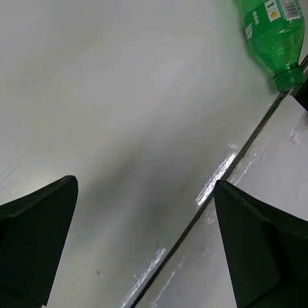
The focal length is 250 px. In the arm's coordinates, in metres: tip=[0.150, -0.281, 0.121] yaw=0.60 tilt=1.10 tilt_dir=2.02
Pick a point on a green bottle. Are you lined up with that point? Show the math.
Green bottle: pixel (273, 29)
Going straight down, the gripper lands at: (120, 193)
Gap right in the image ≈ 0.154 m
Gap up in the image ≈ 0.176 m
Image right, in the arm's axes = (cos(yaw), sin(yaw)) = (cos(0.60), sin(0.60)) = (0.825, 0.565)
Image up, in the arm's axes = (-sin(yaw), cos(yaw)) = (-0.565, 0.825)
Move = gap right × image right + gap up × image up = 0.154 × (0.825, 0.565) + 0.176 × (-0.565, 0.825) = (0.028, 0.232) m
Goal = tip + move = (0.150, -0.281) + (0.028, 0.232) = (0.178, -0.049) m
Distance to move = √(0.028² + 0.232²) = 0.234 m
Lined up (within 0.02 m)? 0.234 ≥ 0.02, so no
